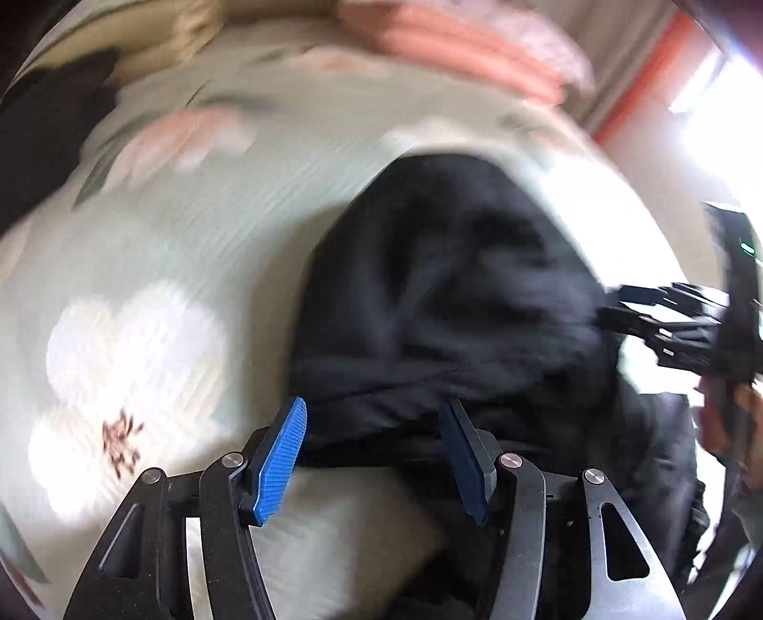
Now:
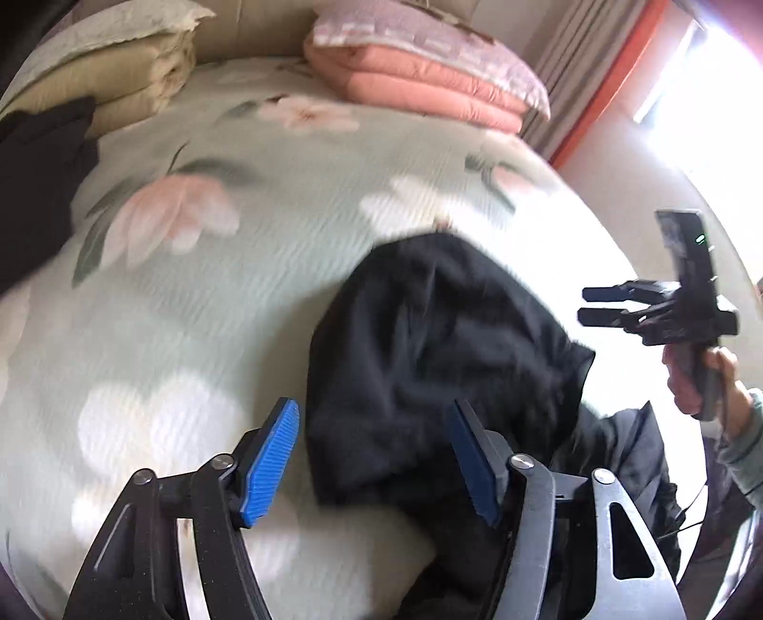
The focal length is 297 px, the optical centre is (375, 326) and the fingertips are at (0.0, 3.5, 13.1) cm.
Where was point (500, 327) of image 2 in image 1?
[530, 273]
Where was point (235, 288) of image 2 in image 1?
[236, 200]
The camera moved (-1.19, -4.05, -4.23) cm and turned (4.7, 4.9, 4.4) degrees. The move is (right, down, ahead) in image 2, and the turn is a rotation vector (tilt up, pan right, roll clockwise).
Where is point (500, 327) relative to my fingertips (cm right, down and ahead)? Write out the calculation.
In image 1: (530, 273)
Lens distortion: too large to triangulate
Depth ≈ 23.1 cm
Right of the camera ≈ 10.5 cm
Down from the camera ≈ 0.1 cm
Offset = (right, down, depth) - fingertips = (10.5, 0.1, 23.1) - (0.0, 3.5, 13.1) = (10.5, -3.4, 10.0) cm
If I closed now, would that point be between the fingertips? no
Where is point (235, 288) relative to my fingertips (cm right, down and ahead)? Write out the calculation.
In image 1: (236, 200)
Lens distortion: too large to triangulate
Depth ≈ 24.2 cm
Right of the camera ≈ -12.4 cm
Down from the camera ≈ -3.4 cm
Offset = (right, down, depth) - fingertips = (-12.4, -3.4, 24.2) - (0.0, 3.5, 13.1) = (-12.4, -6.9, 11.1) cm
If I closed now, would that point be between the fingertips? no
